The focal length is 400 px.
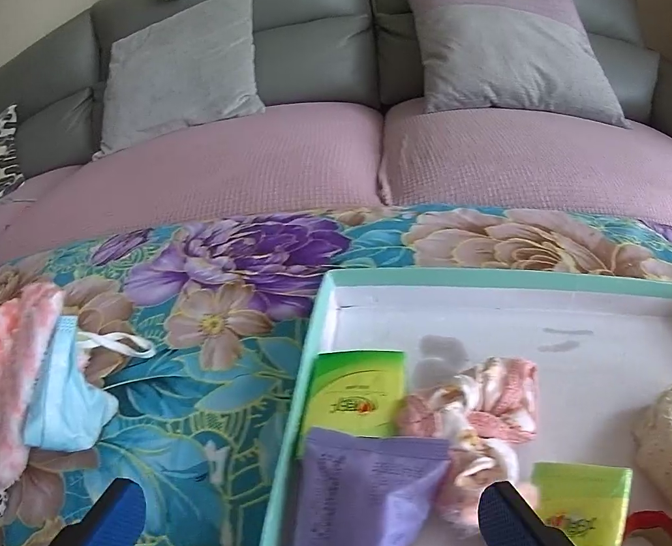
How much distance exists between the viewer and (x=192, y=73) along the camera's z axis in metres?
0.753

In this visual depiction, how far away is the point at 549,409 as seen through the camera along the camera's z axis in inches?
7.32

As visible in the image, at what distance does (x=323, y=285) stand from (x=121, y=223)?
35.7cm

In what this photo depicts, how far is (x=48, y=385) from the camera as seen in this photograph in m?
0.170

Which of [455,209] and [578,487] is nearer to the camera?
[578,487]

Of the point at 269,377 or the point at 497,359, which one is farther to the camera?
the point at 269,377

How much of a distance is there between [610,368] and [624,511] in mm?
113

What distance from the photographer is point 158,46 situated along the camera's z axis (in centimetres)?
77.2

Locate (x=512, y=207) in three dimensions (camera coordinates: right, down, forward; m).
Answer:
(0.189, -0.079, 0.404)

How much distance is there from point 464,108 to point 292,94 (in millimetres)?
386

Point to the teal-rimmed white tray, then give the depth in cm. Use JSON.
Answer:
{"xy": [515, 314], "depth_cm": 24.3}

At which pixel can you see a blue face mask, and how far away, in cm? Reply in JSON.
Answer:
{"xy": [66, 400], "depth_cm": 17.4}

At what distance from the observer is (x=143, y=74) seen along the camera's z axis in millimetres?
763

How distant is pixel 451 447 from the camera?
0.146 meters

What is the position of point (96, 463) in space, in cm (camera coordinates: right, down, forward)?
(-14.4, 10.7, 18.8)

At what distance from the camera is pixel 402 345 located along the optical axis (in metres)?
0.236

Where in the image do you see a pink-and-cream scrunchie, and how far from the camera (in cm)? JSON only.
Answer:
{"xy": [477, 425], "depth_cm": 15.8}

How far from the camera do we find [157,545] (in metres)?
0.150

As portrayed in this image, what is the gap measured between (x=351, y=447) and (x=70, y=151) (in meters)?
1.227

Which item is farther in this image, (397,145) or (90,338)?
(397,145)
